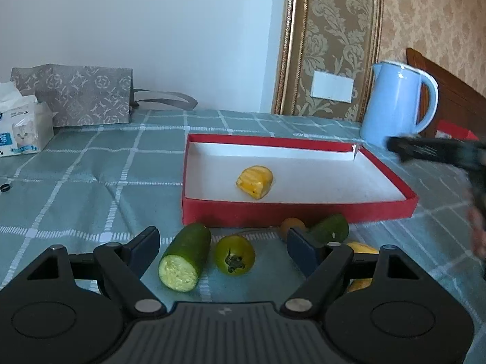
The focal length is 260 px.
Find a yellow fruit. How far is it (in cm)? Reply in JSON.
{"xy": [254, 181], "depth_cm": 30.9}
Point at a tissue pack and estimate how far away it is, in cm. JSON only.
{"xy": [21, 130], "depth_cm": 32.9}
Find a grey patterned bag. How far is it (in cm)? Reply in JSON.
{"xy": [82, 95], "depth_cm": 46.3}
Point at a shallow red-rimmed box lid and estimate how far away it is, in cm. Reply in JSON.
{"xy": [320, 178], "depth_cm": 37.9}
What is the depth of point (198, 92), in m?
0.817
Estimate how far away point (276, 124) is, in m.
0.635
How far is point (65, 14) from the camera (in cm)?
59.9
